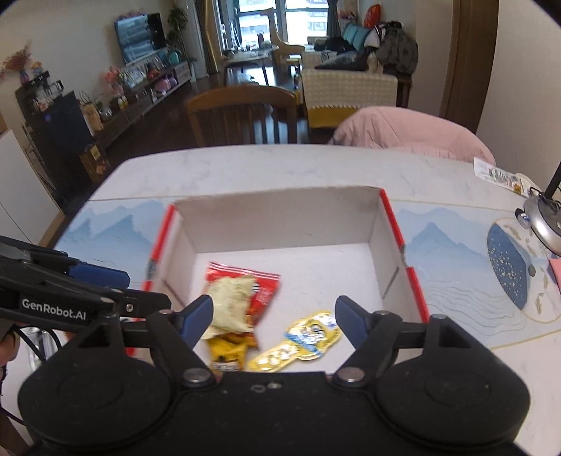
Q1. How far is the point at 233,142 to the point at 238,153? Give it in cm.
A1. My estimate is 51.6 cm.

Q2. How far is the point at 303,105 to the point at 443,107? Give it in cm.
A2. My estimate is 117.7 cm.

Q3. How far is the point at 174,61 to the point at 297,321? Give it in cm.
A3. My estimate is 453.6 cm.

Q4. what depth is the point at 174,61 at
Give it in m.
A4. The depth is 3.301 m.

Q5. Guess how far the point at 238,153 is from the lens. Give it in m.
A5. Approximately 0.596 m.

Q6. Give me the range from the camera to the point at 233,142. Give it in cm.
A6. The camera is 105.9 cm from the point at 233,142.

